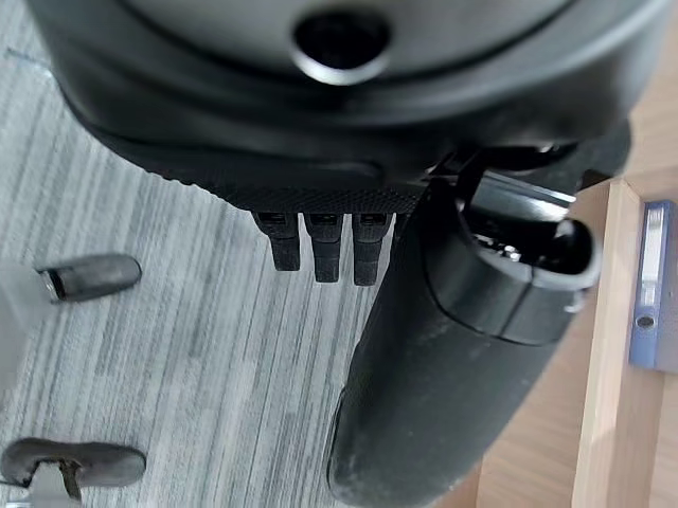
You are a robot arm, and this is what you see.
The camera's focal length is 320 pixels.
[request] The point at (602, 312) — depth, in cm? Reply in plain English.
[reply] The camera sees the point at (602, 312) at a depth of 38.1 centimeters.
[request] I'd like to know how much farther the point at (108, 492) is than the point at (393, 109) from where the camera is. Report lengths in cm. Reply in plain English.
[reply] The point at (108, 492) sits deeper in the scene than the point at (393, 109), by 45.6 centimeters.
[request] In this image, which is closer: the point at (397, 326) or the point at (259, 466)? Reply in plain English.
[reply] Checking the point at (397, 326) against the point at (259, 466), the one with less depth is the point at (397, 326).
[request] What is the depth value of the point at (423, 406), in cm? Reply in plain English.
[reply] The point at (423, 406) lies at roughly 6.4 centimeters from the camera.
